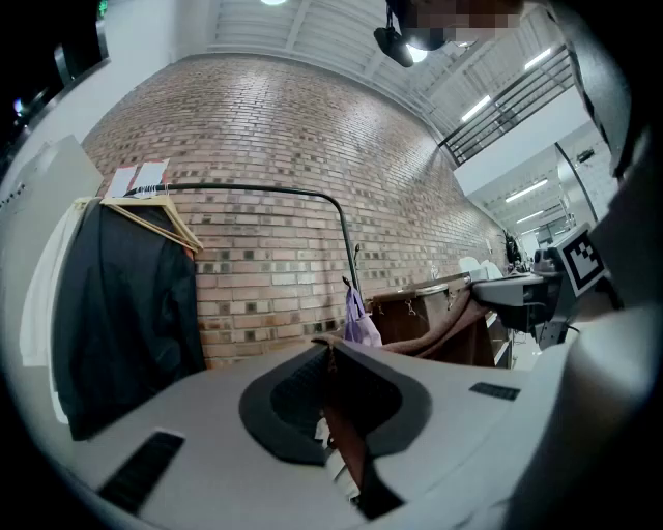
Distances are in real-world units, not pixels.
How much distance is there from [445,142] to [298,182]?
3954mm

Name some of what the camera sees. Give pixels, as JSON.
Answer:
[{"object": "black garment", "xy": [124, 310]}, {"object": "fabric", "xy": [347, 444]}]

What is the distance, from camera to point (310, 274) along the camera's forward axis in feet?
2.530

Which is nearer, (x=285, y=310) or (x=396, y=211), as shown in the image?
(x=285, y=310)

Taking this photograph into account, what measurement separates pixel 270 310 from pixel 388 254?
808mm

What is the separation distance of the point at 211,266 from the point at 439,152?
4.198 meters

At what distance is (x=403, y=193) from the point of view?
52.17 inches

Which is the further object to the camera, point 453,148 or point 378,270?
point 453,148

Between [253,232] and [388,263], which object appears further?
[388,263]

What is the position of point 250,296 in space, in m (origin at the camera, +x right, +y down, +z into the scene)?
(-0.352, 0.162, 0.633)

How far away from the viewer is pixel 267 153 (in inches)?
33.75

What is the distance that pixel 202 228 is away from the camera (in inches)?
24.10

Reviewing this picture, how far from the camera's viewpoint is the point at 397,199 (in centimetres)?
125.1

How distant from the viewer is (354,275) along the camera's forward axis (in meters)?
0.609

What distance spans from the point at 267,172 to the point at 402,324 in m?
1.073

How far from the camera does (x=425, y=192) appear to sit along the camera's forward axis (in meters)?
1.541

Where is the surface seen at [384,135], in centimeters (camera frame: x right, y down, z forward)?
(69.1, -158.4, 160.0)

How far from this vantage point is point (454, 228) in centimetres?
165.0
